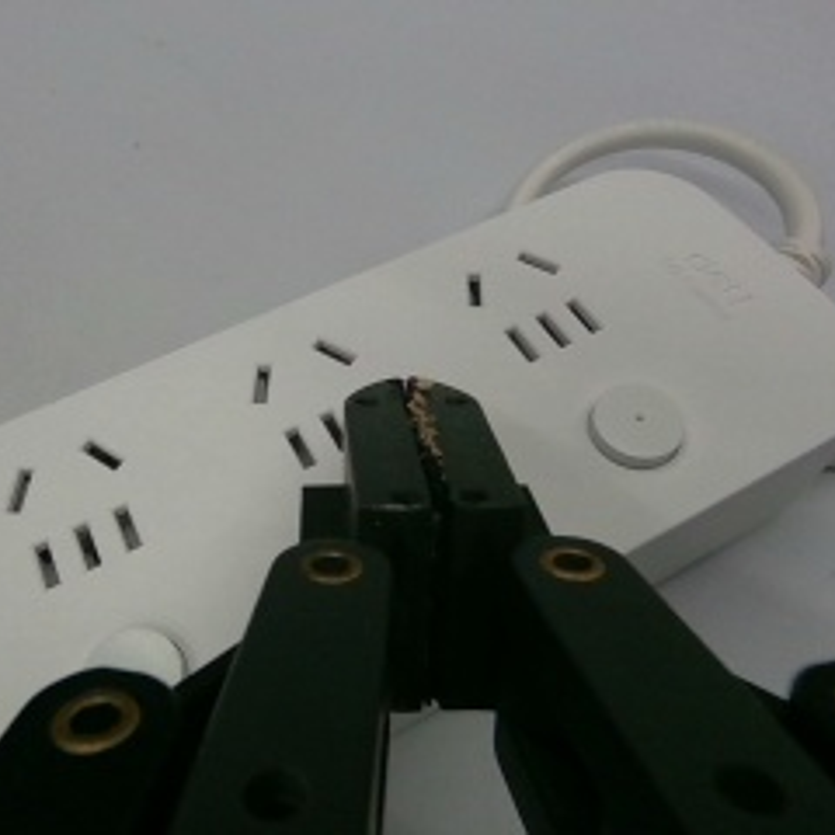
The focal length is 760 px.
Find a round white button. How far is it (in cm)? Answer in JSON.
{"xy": [634, 426], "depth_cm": 11.7}
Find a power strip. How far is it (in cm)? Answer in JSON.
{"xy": [273, 471], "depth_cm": 11.8}
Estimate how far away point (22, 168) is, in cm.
22.1
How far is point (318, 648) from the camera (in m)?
0.062
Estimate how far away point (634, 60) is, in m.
0.244
